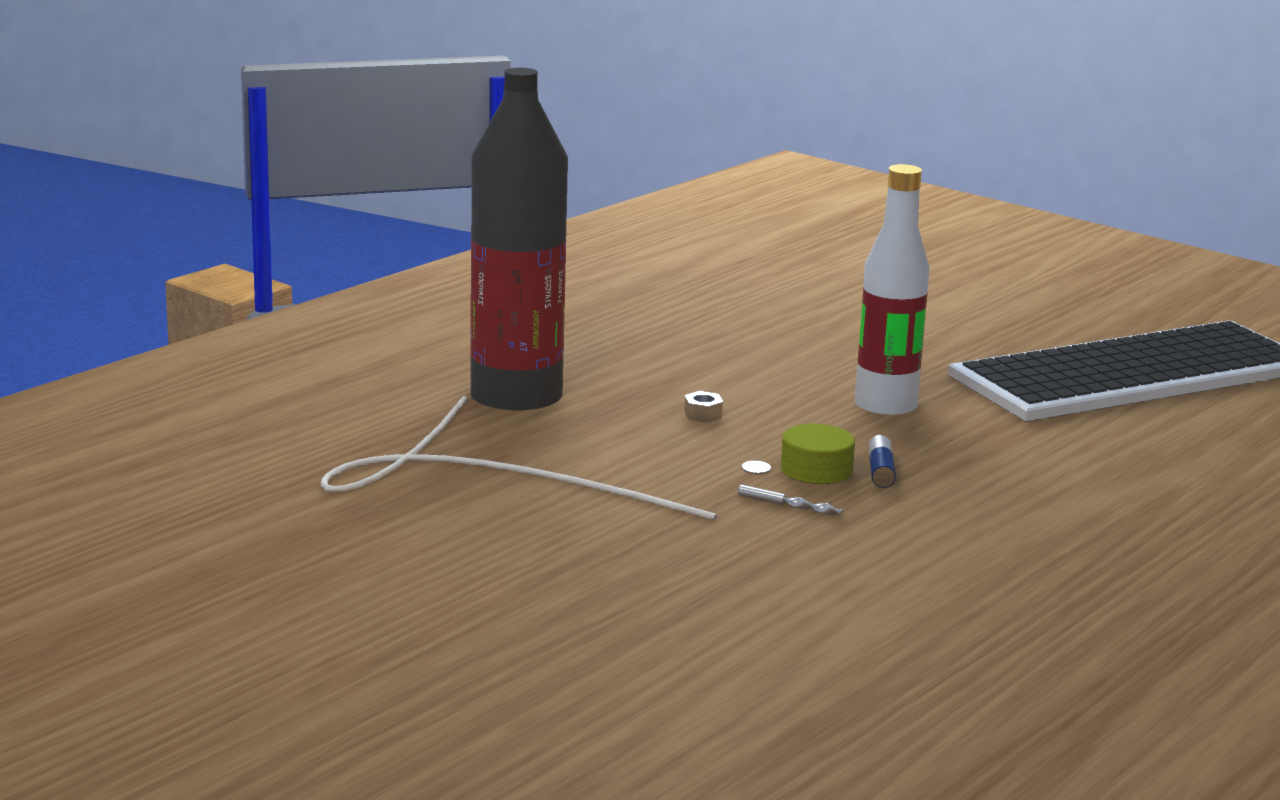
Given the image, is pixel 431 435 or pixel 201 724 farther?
pixel 431 435

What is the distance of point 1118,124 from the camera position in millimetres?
4531

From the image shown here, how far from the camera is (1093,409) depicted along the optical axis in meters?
2.056

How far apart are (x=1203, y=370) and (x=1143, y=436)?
161mm

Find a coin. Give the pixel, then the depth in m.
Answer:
(756,467), 1.898 m

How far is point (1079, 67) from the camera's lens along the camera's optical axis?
4.529 m

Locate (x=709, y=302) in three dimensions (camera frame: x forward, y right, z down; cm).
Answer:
(231.2, 7.5, -10.5)

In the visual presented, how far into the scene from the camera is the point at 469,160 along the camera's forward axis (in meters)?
3.432

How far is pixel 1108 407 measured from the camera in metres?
2.065

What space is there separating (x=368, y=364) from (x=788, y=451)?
46.3 cm

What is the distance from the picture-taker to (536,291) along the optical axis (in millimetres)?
1969

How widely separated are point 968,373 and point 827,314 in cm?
23.4

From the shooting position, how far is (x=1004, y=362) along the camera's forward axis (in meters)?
2.123

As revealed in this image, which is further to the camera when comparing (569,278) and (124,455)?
(569,278)

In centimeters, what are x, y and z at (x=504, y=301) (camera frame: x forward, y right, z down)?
(196.9, -12.4, -9.0)

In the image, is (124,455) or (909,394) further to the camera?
(909,394)

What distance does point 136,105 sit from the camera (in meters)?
5.707

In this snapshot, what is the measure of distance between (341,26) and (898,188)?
3.582 metres
